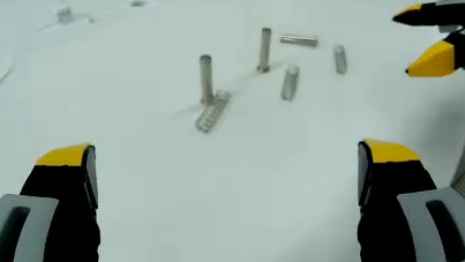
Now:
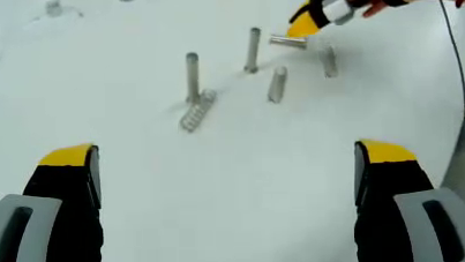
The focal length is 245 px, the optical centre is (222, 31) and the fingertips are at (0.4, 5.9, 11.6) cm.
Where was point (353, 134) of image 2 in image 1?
[361, 130]
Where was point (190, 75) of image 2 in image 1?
[204, 77]
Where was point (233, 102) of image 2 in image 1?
[247, 101]
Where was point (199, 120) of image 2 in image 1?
[214, 121]
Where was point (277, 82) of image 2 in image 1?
[289, 81]
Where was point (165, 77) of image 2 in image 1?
[179, 80]
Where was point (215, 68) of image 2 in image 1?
[228, 69]
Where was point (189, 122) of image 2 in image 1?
[204, 123]
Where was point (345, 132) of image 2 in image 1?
[354, 127]
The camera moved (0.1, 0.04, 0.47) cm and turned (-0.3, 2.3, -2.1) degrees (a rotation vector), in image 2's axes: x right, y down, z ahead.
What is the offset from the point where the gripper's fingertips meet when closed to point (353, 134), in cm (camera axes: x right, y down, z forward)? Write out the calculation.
Match in image 1: (361, 130)
Lens distortion: too large to triangulate
Estimated depth ≈ 21.0 cm
Right of the camera ≈ 13.5 cm
Down from the camera ≈ 10.6 cm
Offset = (right, down, depth) - fingertips = (13.5, 10.6, 21.0) - (0.4, 5.9, 11.6) = (13.1, 4.7, 9.4) cm
Would closing now pinch that exact spot? no
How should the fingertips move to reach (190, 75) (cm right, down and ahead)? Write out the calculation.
Match in image 1: (204, 77)
Lens distortion: small
Corrected for the turn = (204, 77) rotated by (0.3, -2.3, 2.1) degrees = (192, 75)
Shift in x = 192 - 190 = 2 px, too small to triangulate
Estimated depth ≈ 23.2 cm
Right of the camera = (x - centre x) · depth / focal length = (190 - 222) · 23.2 / 245 = -3.0 cm
Down from the camera = (y - centre y) · depth / focal length = (75 - 31) · 23.2 / 245 = 4.2 cm
Offset = (right, down, depth) - fingertips = (-3.0, 4.2, 23.2) - (0.4, 5.9, 11.6) = (-3.4, -1.7, 11.6) cm
Would closing now pinch that exact spot? no
